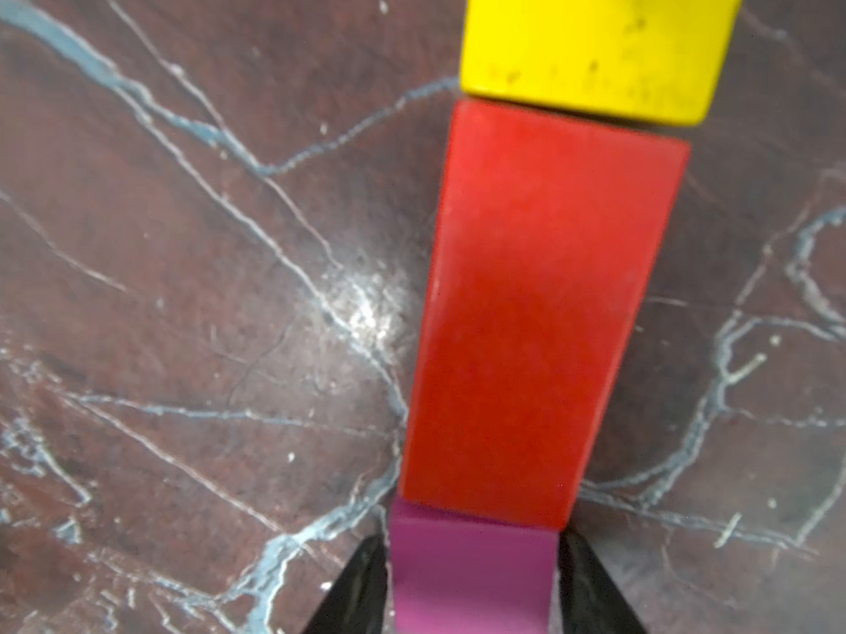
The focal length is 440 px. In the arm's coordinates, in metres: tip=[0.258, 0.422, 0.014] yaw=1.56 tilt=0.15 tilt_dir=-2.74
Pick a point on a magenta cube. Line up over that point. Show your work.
Magenta cube: pixel (470, 584)
Where the gripper would land: (472, 558)
Offset right in the picture ≈ 0.001 m
Offset up in the picture ≈ 0.008 m (measured parallel to the ground, though from here the point appears below the landing spot)
Picture right, in the arm's axes = (cos(yaw), sin(yaw)) = (cos(1.56), sin(1.56)) = (0.011, 1.000)
Picture up, in the arm's axes = (-sin(yaw), cos(yaw)) = (-1.000, 0.011)
Move = offset right × picture right + offset up × picture up = 0.001 × (0.011, 1.000) + 0.008 × (-1.000, 0.011) = (-0.008, 0.001) m
Target = tip + move = (0.258, 0.422) + (-0.008, 0.001) = (0.250, 0.423) m
Distance to move = √((-0.008)² + 0.001²) = 0.008 m
Lined up before moving (within 0.02 m)? 0.008 < 0.02, so yes
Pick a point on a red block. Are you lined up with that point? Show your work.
Red block: pixel (537, 318)
Where the gripper would land: (472, 558)
Offset right in the picture ≈ 0.009 m
Offset up in the picture ≈ 0.058 m
Picture right, in the arm's axes = (cos(yaw), sin(yaw)) = (cos(1.56), sin(1.56)) = (0.011, 1.000)
Picture up, in the arm's axes = (-sin(yaw), cos(yaw)) = (-1.000, 0.011)
Move = offset right × picture right + offset up × picture up = 0.009 × (0.011, 1.000) + 0.058 × (-1.000, 0.011) = (-0.058, 0.010) m
Target = tip + move = (0.258, 0.422) + (-0.058, 0.010) = (0.200, 0.432) m
Distance to move = √((-0.058)² + 0.010²) = 0.059 m
Lined up (within 0.02 m)? 0.059 ≥ 0.02, so no
